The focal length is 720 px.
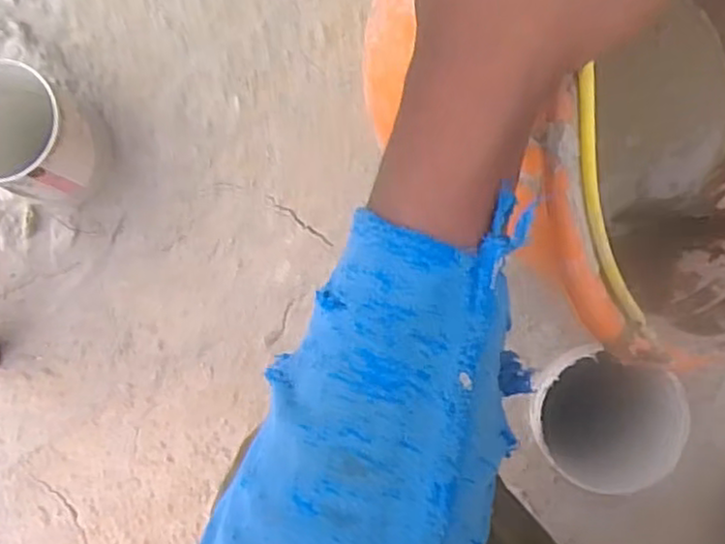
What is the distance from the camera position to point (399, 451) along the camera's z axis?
0.237m

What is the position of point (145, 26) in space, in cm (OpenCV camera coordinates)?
(-18.5, -20.7, 62.2)

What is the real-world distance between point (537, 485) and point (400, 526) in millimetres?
382

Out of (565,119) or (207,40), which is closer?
(565,119)

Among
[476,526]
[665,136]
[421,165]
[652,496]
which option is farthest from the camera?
[652,496]

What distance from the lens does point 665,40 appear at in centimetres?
50.5

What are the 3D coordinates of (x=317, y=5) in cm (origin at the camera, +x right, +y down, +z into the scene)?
(-3.8, -21.9, 61.3)

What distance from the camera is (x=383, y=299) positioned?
0.781 ft

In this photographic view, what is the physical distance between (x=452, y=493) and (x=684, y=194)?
347 millimetres

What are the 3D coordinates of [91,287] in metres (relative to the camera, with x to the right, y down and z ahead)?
(-0.237, 0.015, 0.616)

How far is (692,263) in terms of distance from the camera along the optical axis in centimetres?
47.2

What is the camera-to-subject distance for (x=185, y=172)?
0.613 m

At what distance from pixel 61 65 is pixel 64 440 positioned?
1.071 ft

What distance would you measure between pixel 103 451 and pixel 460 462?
0.465 metres

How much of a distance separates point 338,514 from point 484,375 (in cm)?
7.0

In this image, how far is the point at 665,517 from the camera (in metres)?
0.576

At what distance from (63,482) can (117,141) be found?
30.4 cm

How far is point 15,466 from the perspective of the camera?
616 mm

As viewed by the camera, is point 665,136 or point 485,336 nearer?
point 485,336

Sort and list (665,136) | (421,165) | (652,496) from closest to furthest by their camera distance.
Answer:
1. (421,165)
2. (665,136)
3. (652,496)

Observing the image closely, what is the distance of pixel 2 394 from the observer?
2.031ft

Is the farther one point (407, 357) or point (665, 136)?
point (665, 136)

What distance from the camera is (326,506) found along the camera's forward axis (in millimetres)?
237
